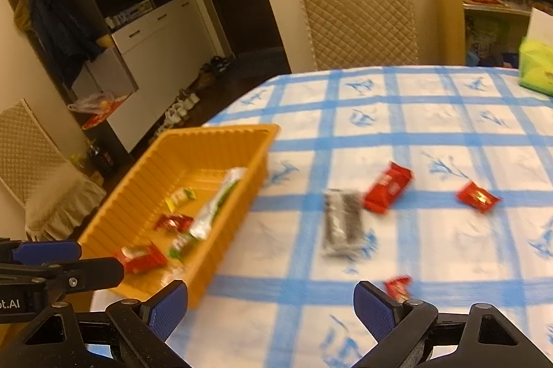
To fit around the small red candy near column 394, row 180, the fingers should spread 3.1 cm.
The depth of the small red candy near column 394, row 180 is 33.4 cm.
